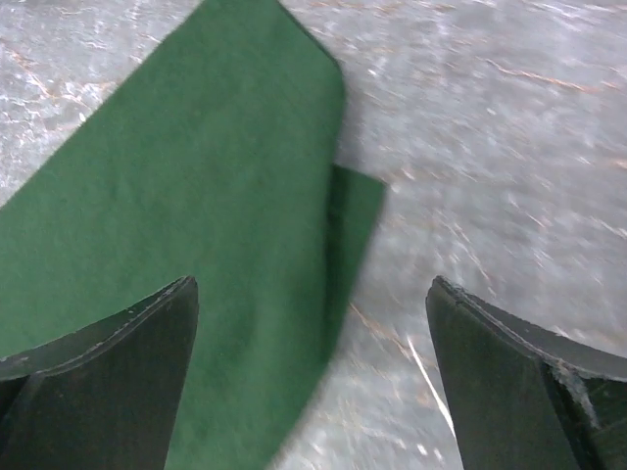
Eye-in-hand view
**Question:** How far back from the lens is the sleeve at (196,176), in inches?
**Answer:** 8 inches

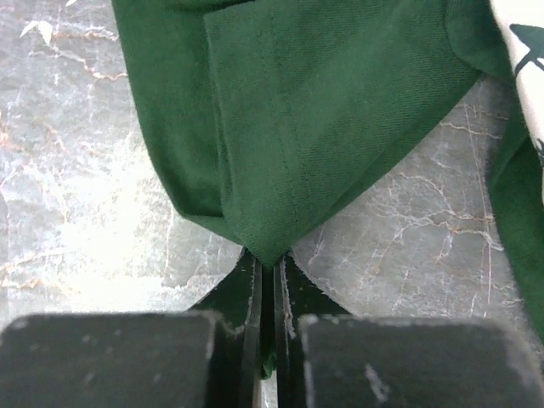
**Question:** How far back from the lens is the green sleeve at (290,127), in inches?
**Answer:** 5 inches

